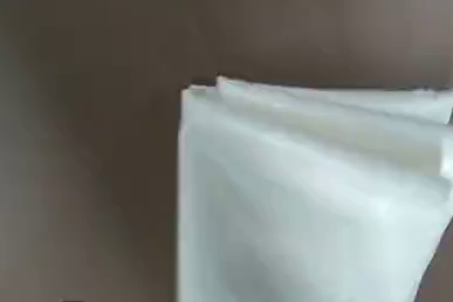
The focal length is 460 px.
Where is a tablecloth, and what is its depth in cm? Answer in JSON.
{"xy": [320, 239], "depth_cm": 31.9}
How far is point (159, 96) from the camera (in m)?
0.278
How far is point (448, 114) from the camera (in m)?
0.329
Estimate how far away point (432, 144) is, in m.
0.299
